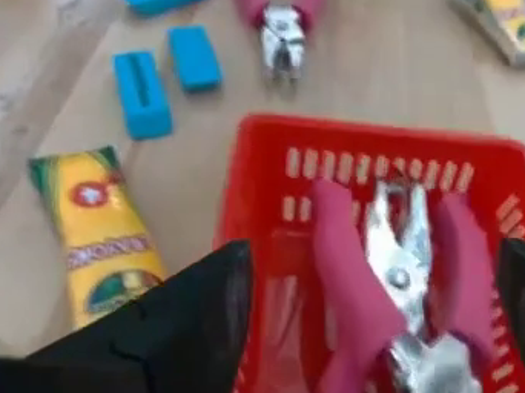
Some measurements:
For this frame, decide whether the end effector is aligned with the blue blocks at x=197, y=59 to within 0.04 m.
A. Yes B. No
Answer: B. No
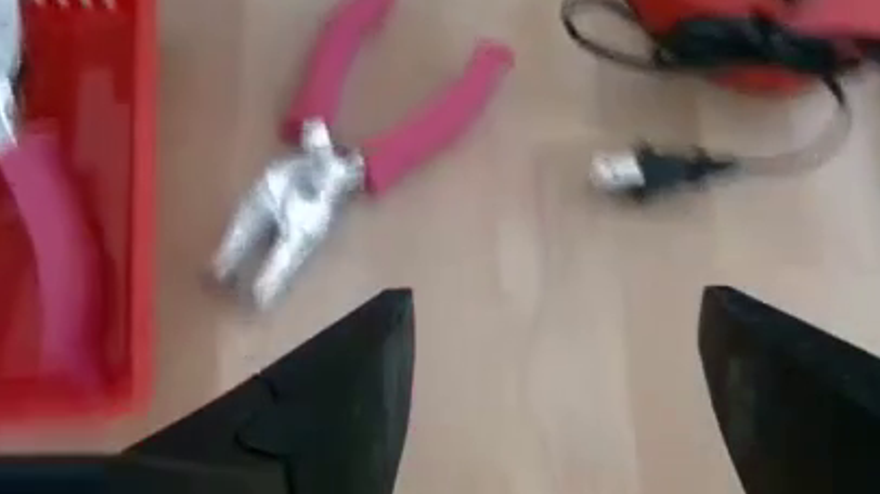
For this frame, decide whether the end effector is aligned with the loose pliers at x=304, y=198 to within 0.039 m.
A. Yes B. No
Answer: B. No
